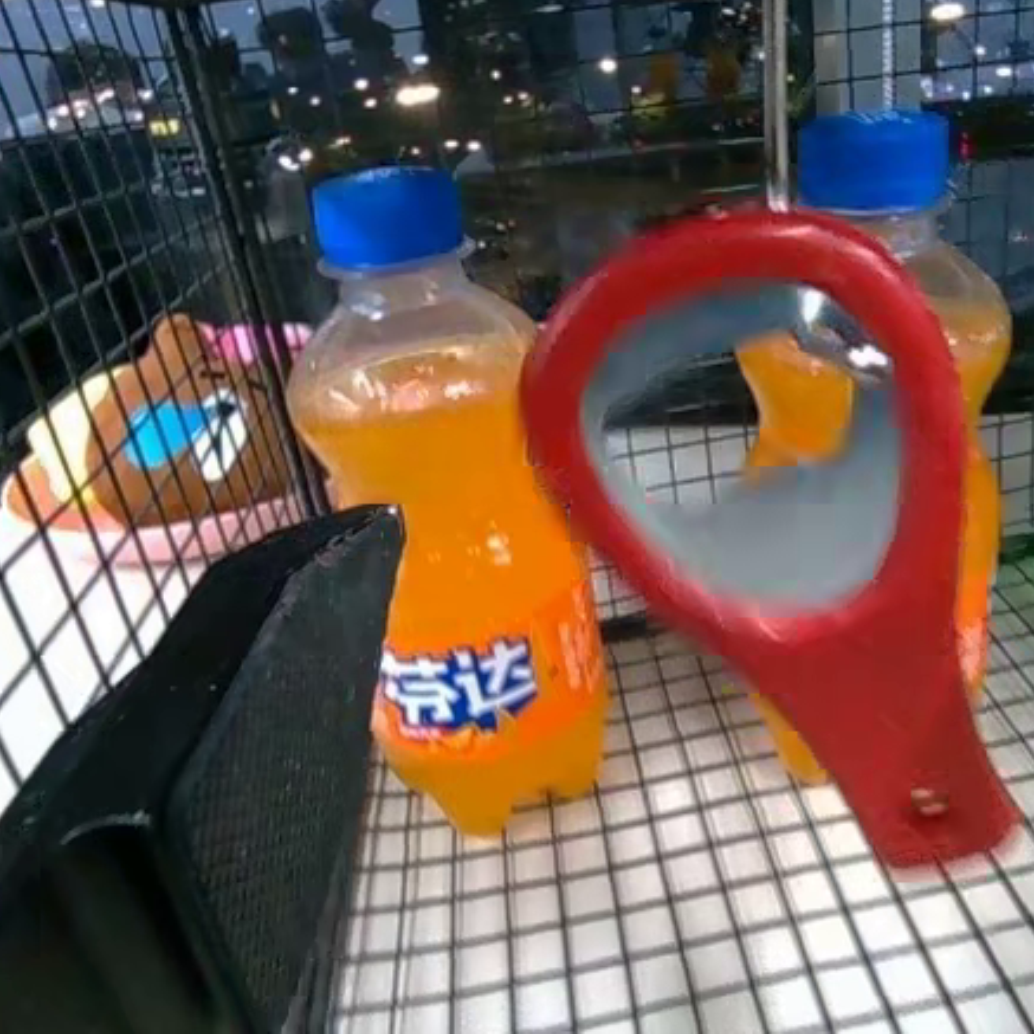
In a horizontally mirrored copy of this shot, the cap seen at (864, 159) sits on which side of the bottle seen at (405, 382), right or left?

left

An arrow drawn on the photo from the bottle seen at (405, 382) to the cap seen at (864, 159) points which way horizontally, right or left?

right

